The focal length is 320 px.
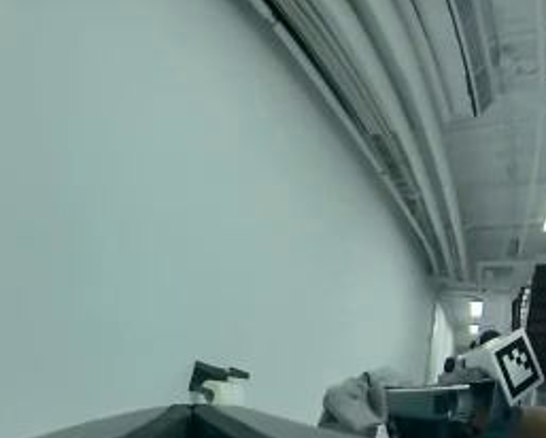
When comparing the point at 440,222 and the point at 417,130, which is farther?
the point at 440,222

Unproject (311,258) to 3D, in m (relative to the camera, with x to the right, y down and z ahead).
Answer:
(0.183, 0.183, 1.540)

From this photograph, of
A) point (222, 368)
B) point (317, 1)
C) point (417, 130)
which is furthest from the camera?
point (417, 130)

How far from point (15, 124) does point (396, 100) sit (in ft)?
5.671

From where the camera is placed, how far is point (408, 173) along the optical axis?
245.1cm

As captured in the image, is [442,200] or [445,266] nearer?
[442,200]

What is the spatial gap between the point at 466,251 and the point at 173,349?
3.632 m

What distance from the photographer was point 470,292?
4602 mm

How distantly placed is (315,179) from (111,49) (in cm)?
111.9

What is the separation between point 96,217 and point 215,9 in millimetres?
949

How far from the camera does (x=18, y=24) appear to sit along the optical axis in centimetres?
54.0

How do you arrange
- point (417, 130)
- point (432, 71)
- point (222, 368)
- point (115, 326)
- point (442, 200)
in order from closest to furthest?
point (115, 326)
point (222, 368)
point (432, 71)
point (417, 130)
point (442, 200)

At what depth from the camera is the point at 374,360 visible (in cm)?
232.4

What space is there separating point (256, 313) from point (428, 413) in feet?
3.024

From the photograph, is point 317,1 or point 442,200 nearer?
point 317,1

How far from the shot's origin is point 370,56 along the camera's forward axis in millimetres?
1475

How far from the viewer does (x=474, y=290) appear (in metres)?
4.547

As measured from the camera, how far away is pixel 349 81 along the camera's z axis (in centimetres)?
174.5

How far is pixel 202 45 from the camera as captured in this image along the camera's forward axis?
105.6 centimetres

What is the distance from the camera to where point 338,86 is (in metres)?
1.798

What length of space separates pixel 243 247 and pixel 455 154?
7.499 ft

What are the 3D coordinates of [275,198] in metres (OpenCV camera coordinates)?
(0.010, -0.082, 1.325)

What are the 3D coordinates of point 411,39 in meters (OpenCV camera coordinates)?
(0.668, -0.829, 1.432)
